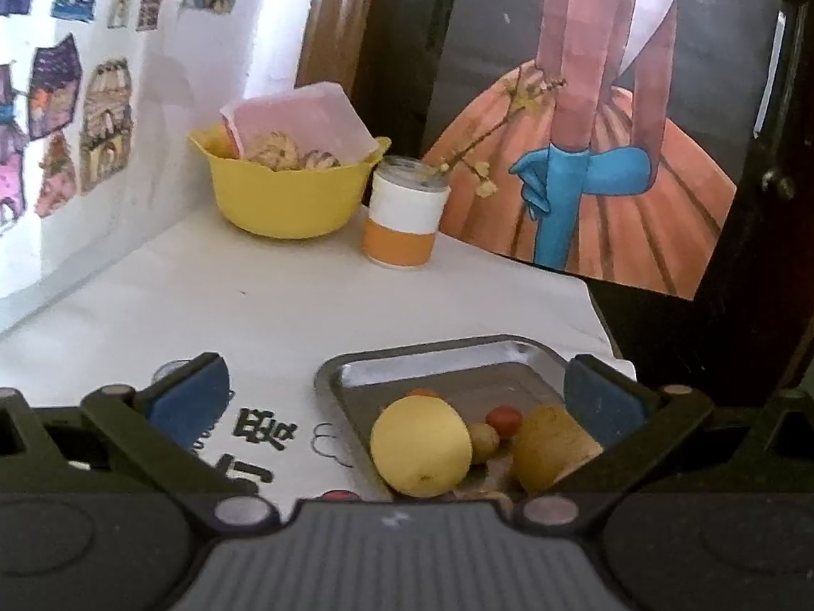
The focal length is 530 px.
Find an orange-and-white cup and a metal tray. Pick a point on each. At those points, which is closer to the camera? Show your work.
Orange-and-white cup: at (410, 194), depth ≈ 53.2 cm
Metal tray: at (476, 374), depth ≈ 39.8 cm
Comparison: 39.8 < 53.2
Closer to the camera: metal tray
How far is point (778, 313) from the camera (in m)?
0.772
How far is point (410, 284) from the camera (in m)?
0.535
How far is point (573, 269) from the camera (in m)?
0.920
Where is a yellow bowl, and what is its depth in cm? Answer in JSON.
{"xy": [271, 204], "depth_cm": 51.4}
